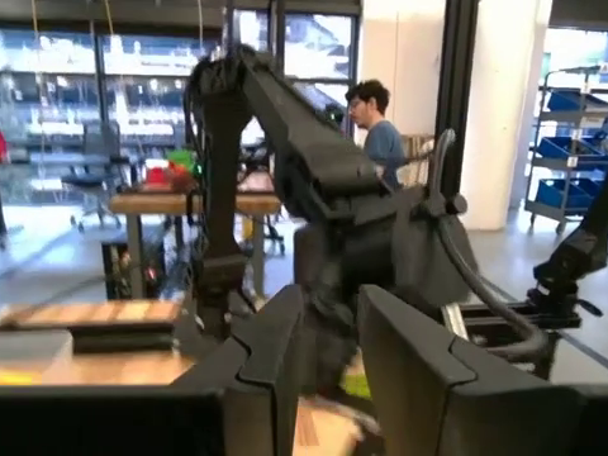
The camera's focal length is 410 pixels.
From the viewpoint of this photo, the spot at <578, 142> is 3858 mm away.
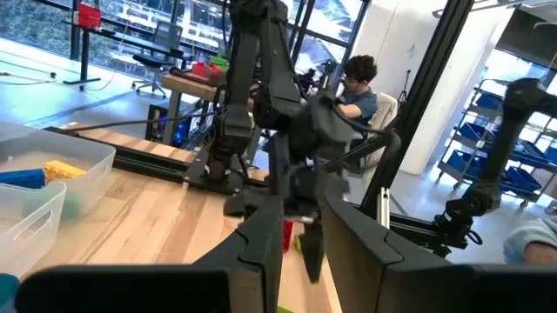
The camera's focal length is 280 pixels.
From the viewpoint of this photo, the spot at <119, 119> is 3032 mm away.
